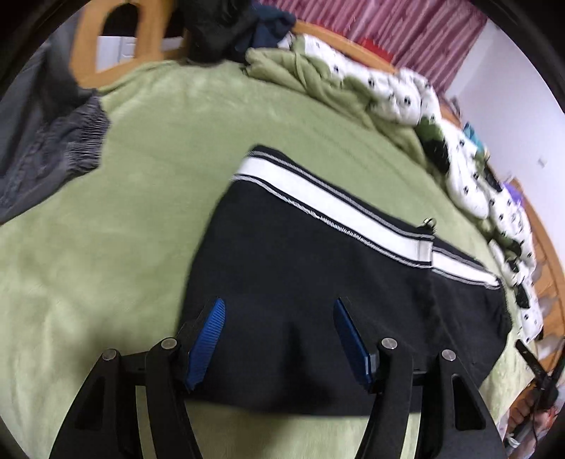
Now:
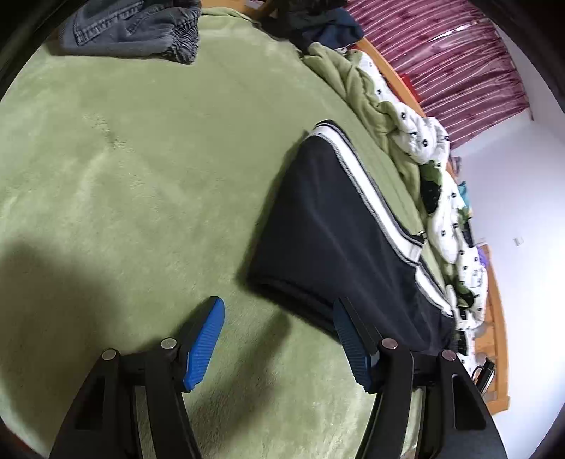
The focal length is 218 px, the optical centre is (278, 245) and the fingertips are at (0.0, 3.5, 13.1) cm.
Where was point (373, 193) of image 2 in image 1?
[341, 205]
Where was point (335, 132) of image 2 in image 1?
[264, 160]
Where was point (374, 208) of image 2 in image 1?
[347, 224]
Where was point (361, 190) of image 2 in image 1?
[319, 213]
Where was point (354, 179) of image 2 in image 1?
[304, 205]
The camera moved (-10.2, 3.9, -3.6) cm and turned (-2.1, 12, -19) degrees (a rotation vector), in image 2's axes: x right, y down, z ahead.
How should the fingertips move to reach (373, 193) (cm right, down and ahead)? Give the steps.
Match in image 1: (341, 205)
Lens distortion: too large to triangulate
Estimated depth ~ 27.9 cm
Right of the camera ~ 13.2 cm
Down from the camera ~ -7.3 cm
From the fingertips = (right, down, depth) - fingertips = (13.2, -7.3, 27.9) - (0.0, 3.5, 13.1) = (13.2, -10.8, 14.8) cm
Between the fingers? no
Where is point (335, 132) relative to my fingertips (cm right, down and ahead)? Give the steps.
Match in image 1: (264, 160)
Lens distortion: too large to triangulate
Estimated depth ~ 24.6 cm
Right of the camera ~ 7.3 cm
Down from the camera ~ -14.5 cm
From the fingertips = (right, down, depth) - fingertips = (7.3, -14.5, 24.6) - (0.0, 3.5, 13.1) = (7.3, -18.0, 11.5) cm
Between the fingers? no
